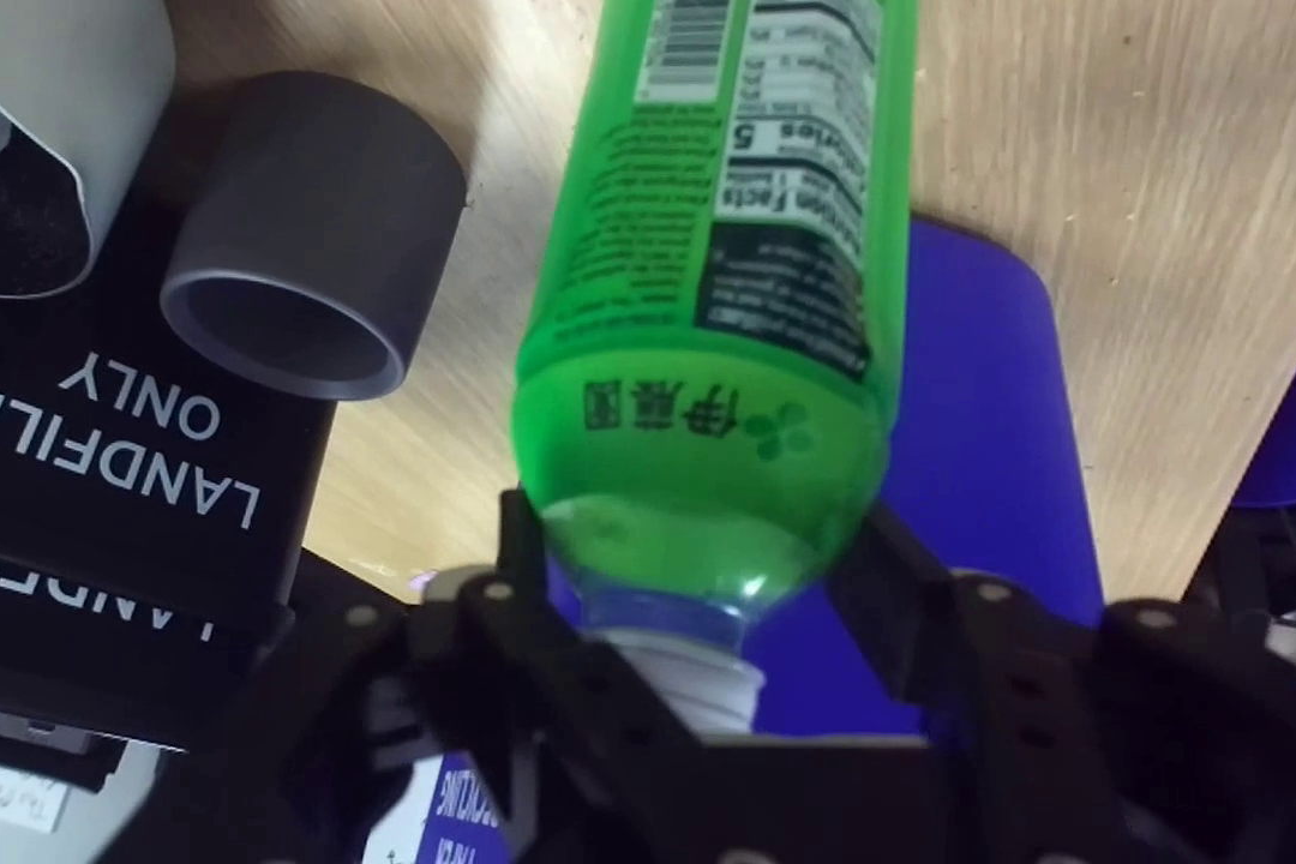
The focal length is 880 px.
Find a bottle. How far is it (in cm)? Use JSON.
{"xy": [713, 346], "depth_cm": 13.1}
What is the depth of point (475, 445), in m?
0.563
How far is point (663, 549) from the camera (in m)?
0.132
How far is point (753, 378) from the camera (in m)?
0.130
